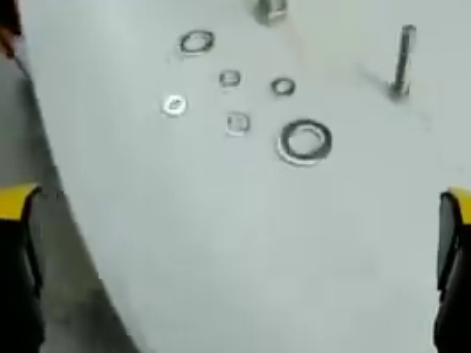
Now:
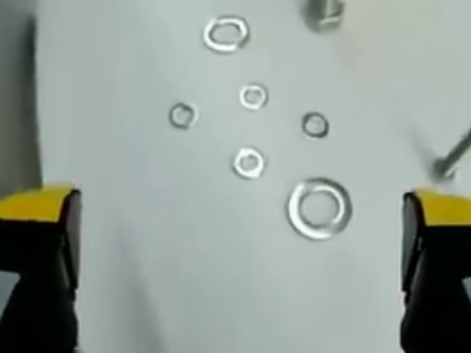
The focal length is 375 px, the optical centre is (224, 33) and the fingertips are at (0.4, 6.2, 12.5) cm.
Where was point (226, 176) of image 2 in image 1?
[219, 138]
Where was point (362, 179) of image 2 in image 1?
[333, 114]
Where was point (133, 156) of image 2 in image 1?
[136, 147]
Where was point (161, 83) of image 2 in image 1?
[148, 90]
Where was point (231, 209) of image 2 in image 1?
[229, 161]
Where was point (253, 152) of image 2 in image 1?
[237, 116]
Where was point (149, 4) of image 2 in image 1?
[124, 36]
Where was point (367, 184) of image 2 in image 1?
[339, 118]
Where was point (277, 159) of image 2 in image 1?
[258, 117]
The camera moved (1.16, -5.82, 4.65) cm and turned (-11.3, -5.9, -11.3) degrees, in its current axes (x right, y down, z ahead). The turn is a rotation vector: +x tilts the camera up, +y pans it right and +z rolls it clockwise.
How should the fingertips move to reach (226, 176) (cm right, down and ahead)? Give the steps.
In image 1: (219, 138)
Lens distortion: small
With the camera's turn undone = (219, 138) rotated by (11.3, 5.9, 11.3) degrees = (244, 63)
Shift in y = 63 - 176 = -113 px
Pixels from centre = 63 - 33 = 30 px
Depth = (focal length * move down - pixels from centre * move ahead) / shift = (375 * (-5.82) - 30 * 4.65) / (-113) = (-2182.5 - 139.5) / (-113) = -2322 / (-113) = 20.5 cm
Right of the camera ≈ 0.1 cm
Down from the camera ≈ 8.3 cm
Offset = (right, down, depth) - fingertips = (0.1, 8.3, 20.5) - (0.4, 6.2, 12.5) = (-0.3, 2.1, 8.0) cm
Between the fingers? no
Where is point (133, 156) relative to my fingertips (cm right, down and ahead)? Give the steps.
In image 1: (136, 147)
Lens distortion: small
With the camera's turn undone = (136, 147) rotated by (11.3, 5.9, 11.3) degrees = (166, 54)
Shift in y = 54 - 156 = -102 px
Pixels from centre = 54 - 33 = 21 px
Depth = (focal length * move down - pixels from centre * move ahead) / shift = (375 * (-5.82) - 21 * 4.65) / (-102) = (-2182.5 - 97.65) / (-102) = -2280.15 / (-102) = 22.4 cm
Right of the camera ≈ -5.8 cm
Down from the camera ≈ 7.8 cm
Offset = (right, down, depth) - fingertips = (-5.8, 7.8, 22.4) - (0.4, 6.2, 12.5) = (-6.2, 1.6, 9.9) cm
Between the fingers? no
